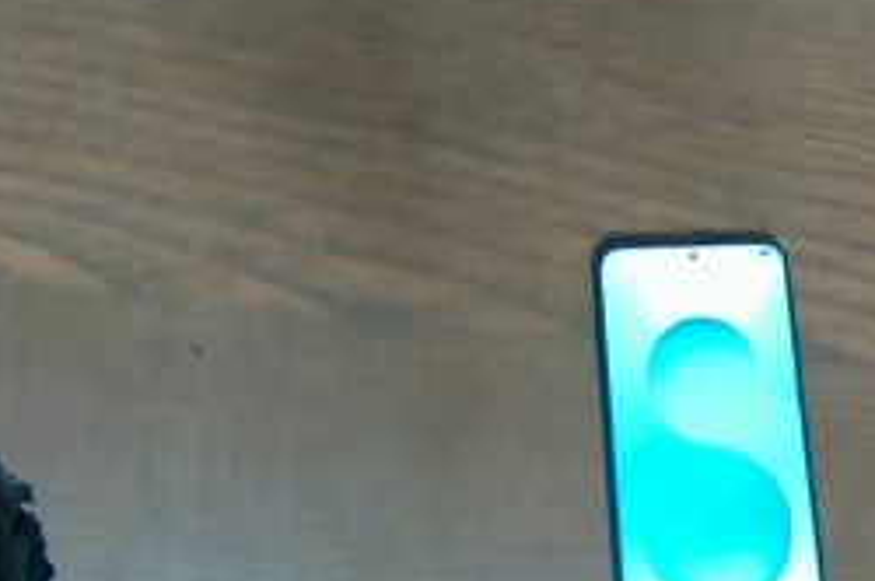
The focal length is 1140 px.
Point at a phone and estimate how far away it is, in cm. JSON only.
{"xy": [708, 460], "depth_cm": 41.2}
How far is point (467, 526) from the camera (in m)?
0.389
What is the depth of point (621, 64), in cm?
45.4
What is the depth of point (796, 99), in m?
0.468
